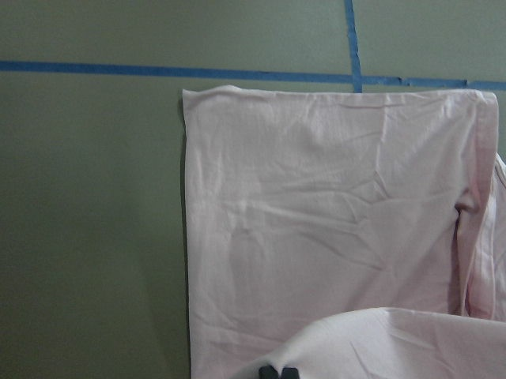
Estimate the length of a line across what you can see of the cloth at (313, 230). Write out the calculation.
Physical size ≈ 30.4 cm
Opposite edges: (187, 233), (489, 226)
Size in the image = √((489 - 187)² + (233 - 226)²) = 302 px
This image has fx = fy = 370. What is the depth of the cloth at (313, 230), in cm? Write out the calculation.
Distance from the camera = focal length · physical size / size in the image = 370 · 30.4 / 302 = 37.2 cm
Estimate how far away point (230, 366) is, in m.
0.319
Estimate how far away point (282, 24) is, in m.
0.386
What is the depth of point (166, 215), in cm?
33.5
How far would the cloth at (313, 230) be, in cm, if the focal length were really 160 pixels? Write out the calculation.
Distance from the camera = focal length · physical size / size in the image = 160 · 30.4 / 302 = 16.1 cm
